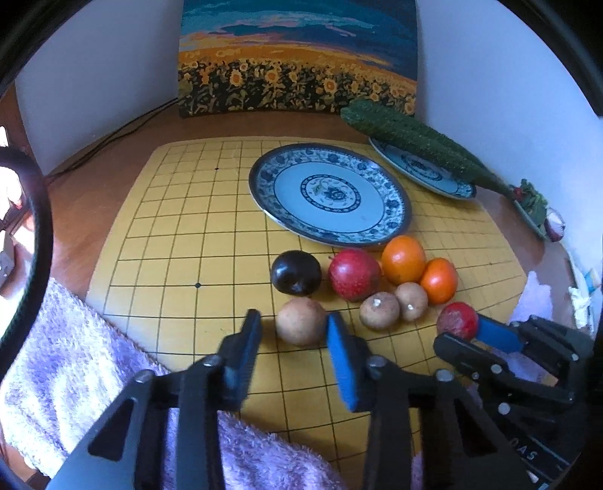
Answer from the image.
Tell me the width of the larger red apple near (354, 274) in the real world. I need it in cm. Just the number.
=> 3.0
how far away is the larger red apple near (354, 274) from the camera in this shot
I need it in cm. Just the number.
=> 12.5
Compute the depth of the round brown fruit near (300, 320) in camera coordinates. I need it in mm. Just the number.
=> 110
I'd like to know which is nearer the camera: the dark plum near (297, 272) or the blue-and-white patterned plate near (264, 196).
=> dark plum
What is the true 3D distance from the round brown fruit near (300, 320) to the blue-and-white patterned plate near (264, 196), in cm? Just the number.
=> 10.9
